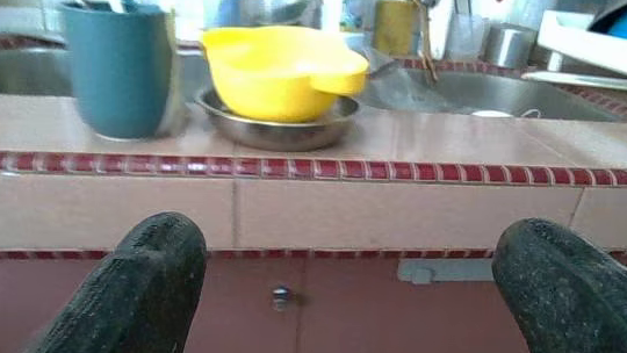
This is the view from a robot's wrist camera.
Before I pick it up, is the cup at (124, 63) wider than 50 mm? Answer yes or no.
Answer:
Yes
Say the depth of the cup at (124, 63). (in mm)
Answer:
325
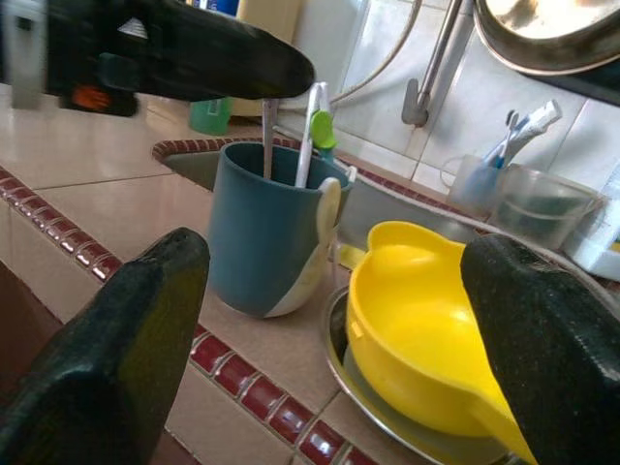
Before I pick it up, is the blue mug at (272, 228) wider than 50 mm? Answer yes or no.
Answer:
Yes
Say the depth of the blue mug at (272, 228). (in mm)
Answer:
207
